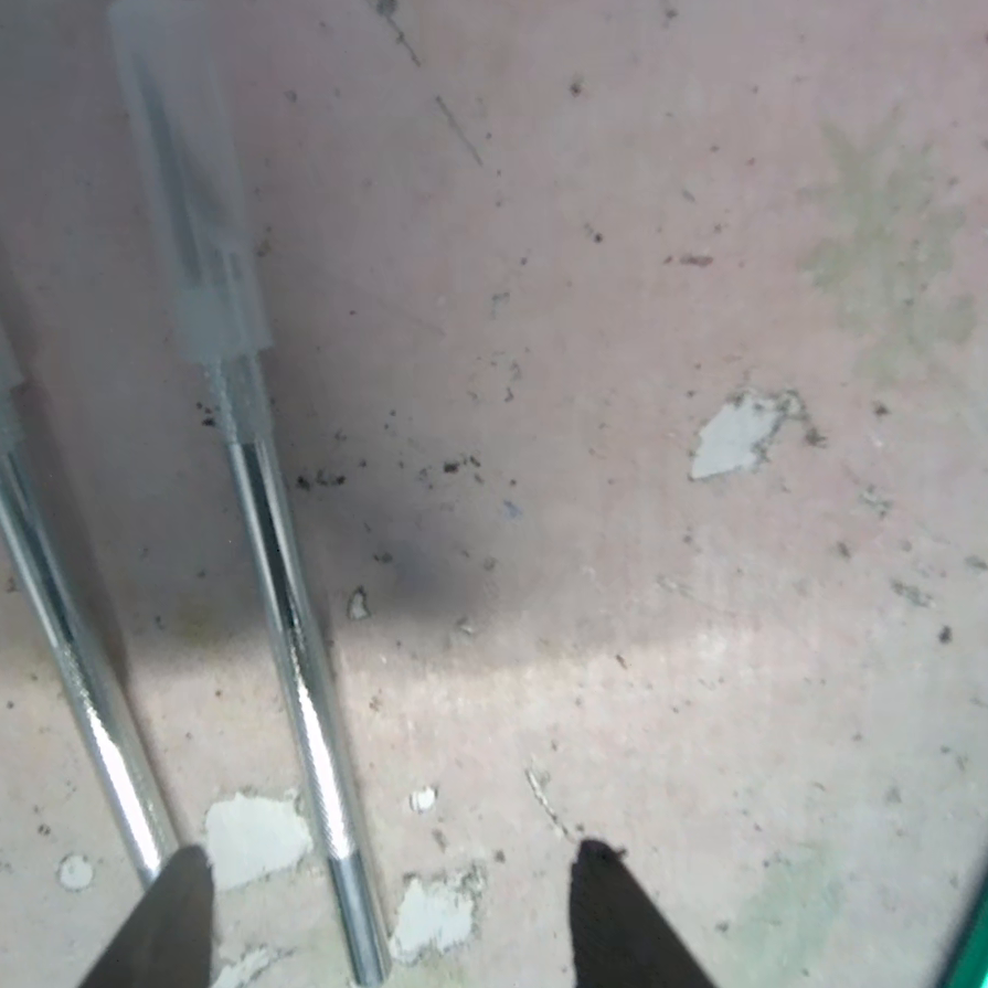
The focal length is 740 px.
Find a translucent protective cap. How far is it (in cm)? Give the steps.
Pixel: (159, 28)
Opposite edges: (145, 185), (237, 164)
Apparent size = sqrt((237 - 145)**2 + (185 - 164)**2) = 94 px
Actual size ~ 1.2 cm
Distance from the camera = focal length * actual size / apparent size = 740 * 1.2 / 94 = 9.4 cm
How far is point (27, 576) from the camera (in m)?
0.105
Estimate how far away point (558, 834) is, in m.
0.124
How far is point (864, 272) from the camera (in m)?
0.100
